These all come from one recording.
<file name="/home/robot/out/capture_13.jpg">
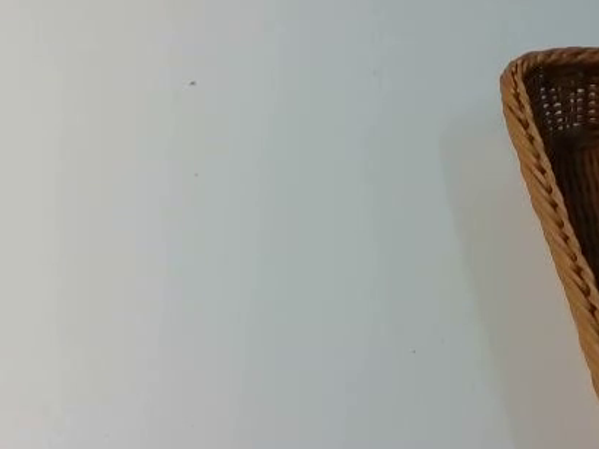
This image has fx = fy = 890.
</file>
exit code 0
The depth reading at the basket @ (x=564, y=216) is 467 mm.
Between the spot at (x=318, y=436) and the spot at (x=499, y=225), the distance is 187 mm.
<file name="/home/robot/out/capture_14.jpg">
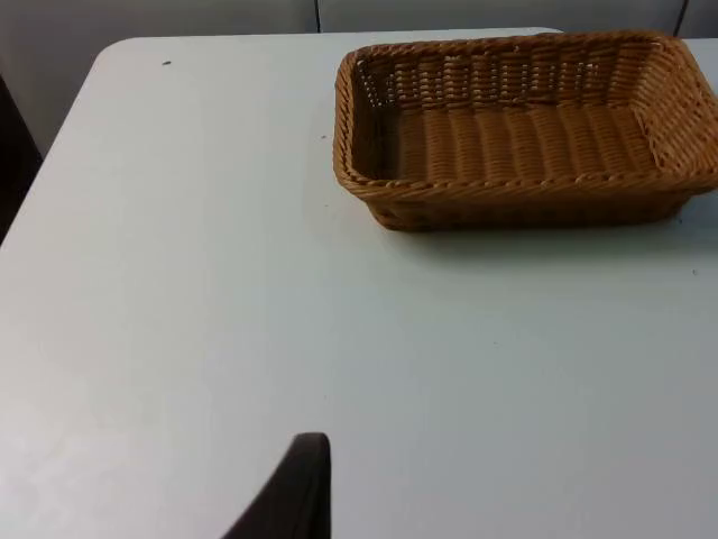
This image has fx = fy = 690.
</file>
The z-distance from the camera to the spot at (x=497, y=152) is 619 mm.
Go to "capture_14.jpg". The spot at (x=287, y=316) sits 512 mm from the camera.
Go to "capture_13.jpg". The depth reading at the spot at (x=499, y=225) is 552 mm.
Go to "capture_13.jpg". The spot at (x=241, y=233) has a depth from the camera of 549 mm.
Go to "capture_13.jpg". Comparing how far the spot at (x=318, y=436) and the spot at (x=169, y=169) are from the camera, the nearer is the spot at (x=318, y=436).
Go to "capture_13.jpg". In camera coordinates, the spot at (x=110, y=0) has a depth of 728 mm.
